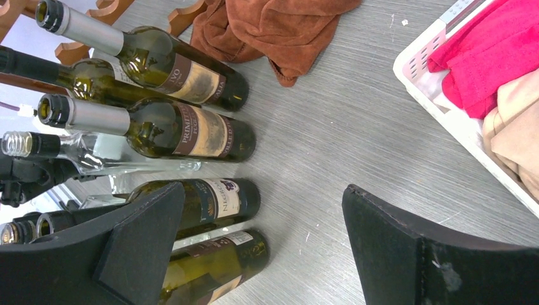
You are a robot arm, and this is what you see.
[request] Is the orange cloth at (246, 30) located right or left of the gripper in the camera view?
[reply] left
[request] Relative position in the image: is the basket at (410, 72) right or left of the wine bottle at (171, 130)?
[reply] right
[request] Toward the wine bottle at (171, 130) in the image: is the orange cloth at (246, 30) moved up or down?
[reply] down
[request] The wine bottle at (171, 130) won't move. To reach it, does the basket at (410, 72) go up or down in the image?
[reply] down
